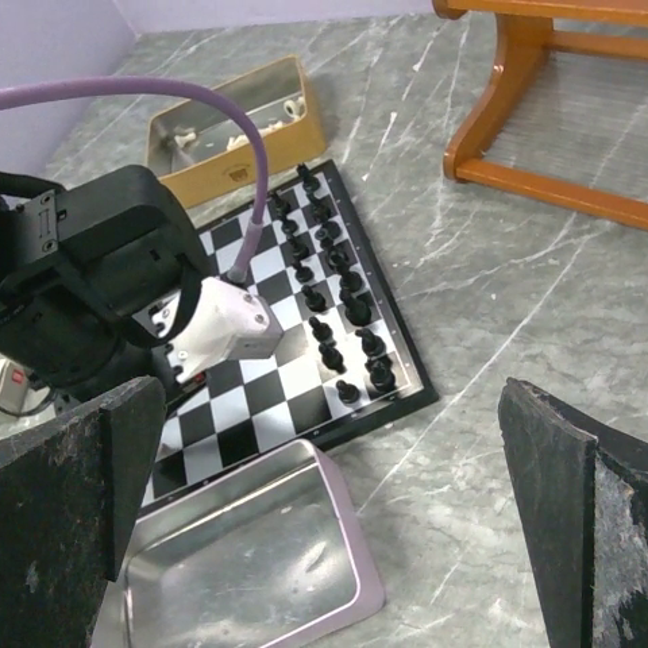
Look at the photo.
1. How much more must the gripper move forward for its fingers to be level with the board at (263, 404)?
a) 10.2 cm
b) 17.0 cm
b
2. The board, left of the hand or right of it?
a) right
b) left
b
